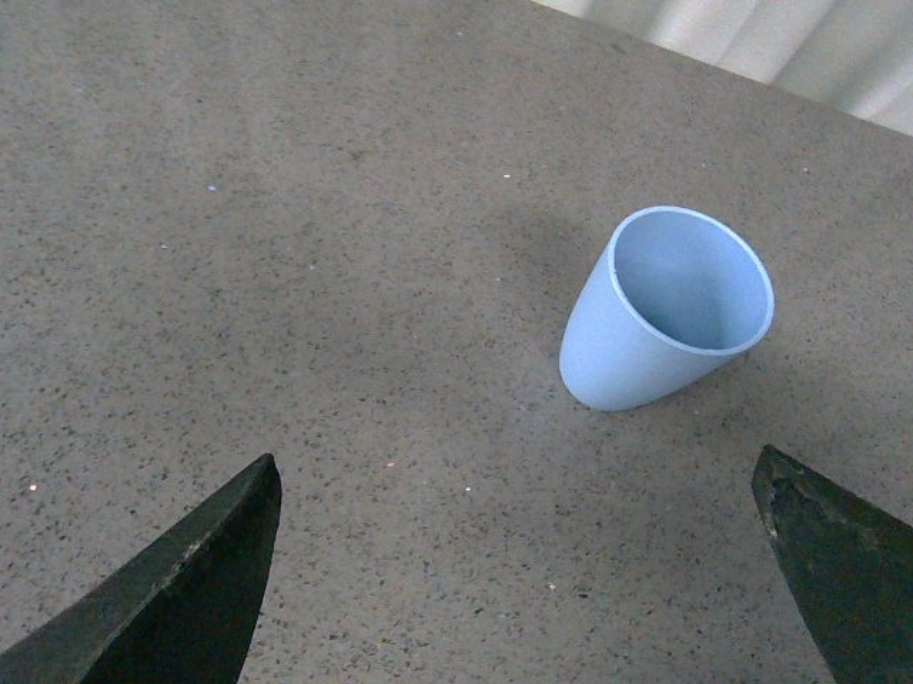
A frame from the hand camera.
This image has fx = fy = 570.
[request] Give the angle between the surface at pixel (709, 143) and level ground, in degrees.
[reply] 0°
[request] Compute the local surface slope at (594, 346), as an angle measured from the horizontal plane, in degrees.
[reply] 83°
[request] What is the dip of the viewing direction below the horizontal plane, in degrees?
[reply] 60°
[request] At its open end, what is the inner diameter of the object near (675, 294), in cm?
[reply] 7.5 centimeters
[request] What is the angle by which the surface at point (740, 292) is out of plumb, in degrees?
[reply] 6°
